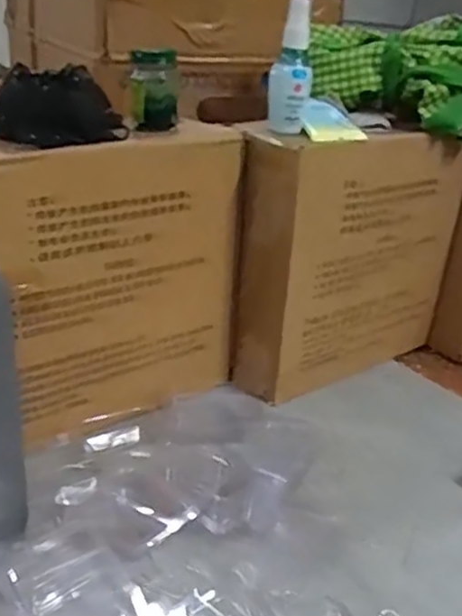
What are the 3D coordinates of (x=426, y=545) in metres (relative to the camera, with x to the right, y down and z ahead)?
(0.162, 0.196, 0.563)

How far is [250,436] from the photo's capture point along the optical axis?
63.6 centimetres

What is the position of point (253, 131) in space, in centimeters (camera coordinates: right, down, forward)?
(2.2, -17.1, 69.7)

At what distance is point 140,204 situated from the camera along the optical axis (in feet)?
2.056

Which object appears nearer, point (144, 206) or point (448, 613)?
point (448, 613)

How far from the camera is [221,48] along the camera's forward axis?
870 mm

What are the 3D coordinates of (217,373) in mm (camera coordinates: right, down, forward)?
(-15, 73, 758)

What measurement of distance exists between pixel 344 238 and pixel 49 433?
35.7cm

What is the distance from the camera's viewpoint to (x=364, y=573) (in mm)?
523

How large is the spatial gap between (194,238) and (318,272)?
13.6 cm

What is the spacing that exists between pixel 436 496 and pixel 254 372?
0.239 m

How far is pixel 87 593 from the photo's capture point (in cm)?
48.8

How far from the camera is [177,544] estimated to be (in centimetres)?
53.5

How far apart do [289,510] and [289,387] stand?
0.208 m

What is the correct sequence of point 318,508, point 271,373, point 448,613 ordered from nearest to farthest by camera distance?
1. point 448,613
2. point 318,508
3. point 271,373

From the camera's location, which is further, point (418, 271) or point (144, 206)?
point (418, 271)

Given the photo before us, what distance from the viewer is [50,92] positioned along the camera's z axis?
0.582m

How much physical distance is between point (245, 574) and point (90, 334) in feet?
0.870

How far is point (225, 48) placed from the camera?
0.874 metres

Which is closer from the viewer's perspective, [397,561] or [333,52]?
[397,561]

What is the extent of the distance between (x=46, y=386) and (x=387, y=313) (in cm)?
41.4

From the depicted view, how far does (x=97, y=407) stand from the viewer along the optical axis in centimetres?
67.5

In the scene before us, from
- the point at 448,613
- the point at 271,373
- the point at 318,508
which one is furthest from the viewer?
the point at 271,373
